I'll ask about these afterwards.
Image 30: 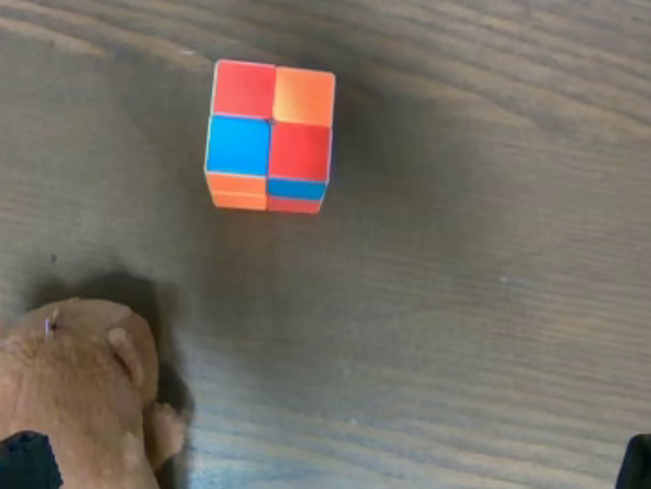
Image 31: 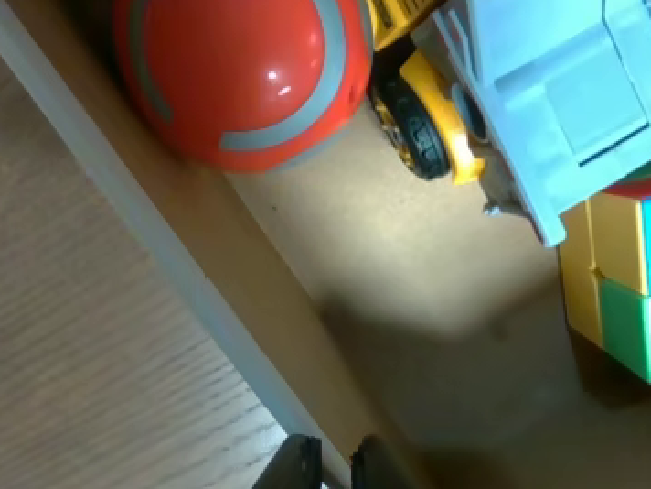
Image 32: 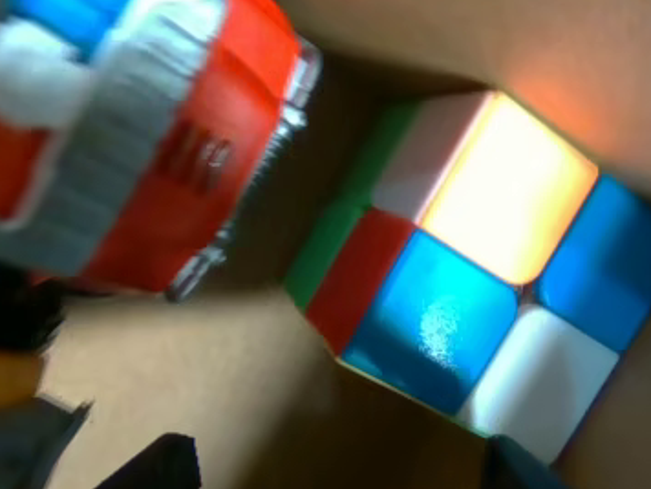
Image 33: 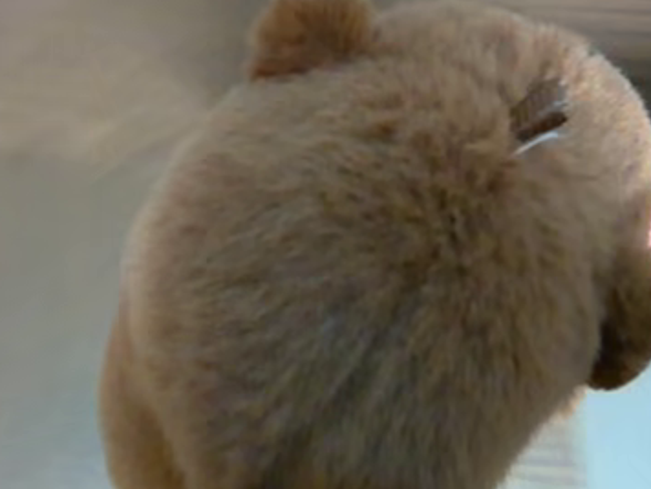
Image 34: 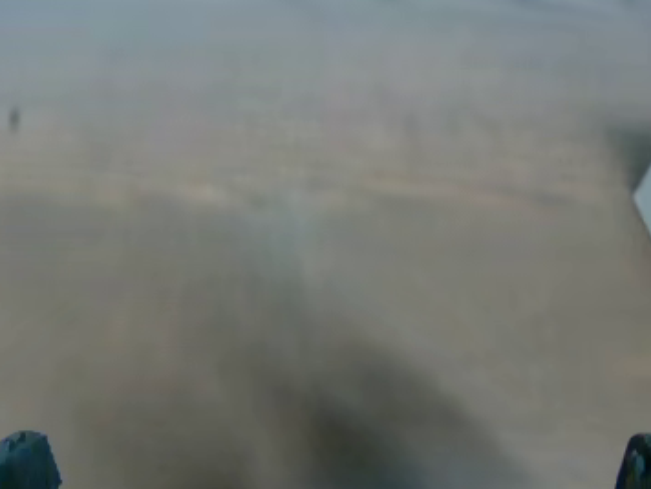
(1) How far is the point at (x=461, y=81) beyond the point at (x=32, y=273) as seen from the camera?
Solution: 11.5cm.
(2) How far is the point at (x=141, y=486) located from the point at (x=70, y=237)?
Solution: 14.2cm.
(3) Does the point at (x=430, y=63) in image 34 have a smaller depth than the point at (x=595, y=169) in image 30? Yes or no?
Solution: No.
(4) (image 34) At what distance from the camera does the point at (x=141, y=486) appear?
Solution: 22.5cm.
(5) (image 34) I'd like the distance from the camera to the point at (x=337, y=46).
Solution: 43.6cm.
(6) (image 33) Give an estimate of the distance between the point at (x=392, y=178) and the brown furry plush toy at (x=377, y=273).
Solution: 1.2cm.
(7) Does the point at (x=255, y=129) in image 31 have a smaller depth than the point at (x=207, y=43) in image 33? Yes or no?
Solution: Yes.
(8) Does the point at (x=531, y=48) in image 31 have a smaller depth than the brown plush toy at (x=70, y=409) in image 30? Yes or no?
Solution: Yes.
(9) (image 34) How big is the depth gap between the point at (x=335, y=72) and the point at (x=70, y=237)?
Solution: 10.4cm.
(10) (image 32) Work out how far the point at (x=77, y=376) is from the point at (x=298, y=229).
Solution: 6.0cm.
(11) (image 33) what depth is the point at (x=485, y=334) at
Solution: 6.7cm.
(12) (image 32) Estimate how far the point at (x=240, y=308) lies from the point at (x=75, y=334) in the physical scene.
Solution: 3.6cm.
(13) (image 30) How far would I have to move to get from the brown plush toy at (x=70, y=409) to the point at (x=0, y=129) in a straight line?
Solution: 15.8cm.
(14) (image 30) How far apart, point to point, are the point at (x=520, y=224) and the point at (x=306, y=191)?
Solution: 11.7cm.
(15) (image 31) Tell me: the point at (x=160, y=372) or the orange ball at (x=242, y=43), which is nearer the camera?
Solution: The orange ball at (x=242, y=43).
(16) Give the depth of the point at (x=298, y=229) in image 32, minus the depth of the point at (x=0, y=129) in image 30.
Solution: -14.1cm.
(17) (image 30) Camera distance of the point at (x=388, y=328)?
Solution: 28.0cm.
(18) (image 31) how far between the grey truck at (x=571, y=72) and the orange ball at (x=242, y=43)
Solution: 6.6cm.
